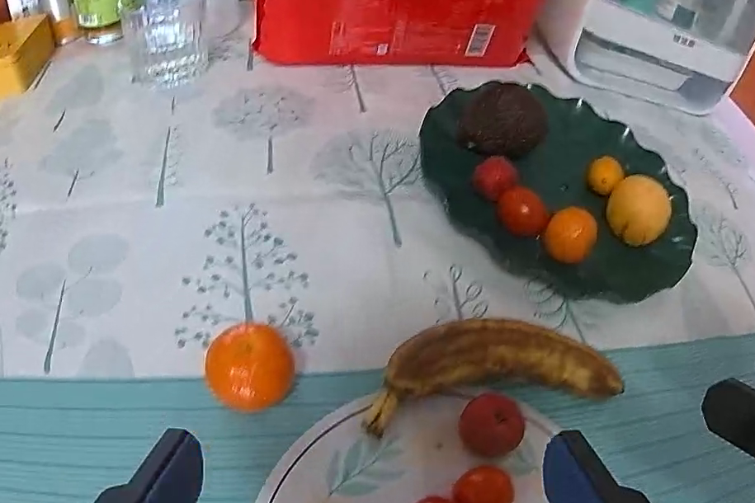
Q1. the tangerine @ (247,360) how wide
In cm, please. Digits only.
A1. 4.5

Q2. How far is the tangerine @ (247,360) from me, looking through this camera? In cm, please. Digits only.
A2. 24.4

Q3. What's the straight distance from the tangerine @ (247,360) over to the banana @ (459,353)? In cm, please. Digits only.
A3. 10.9

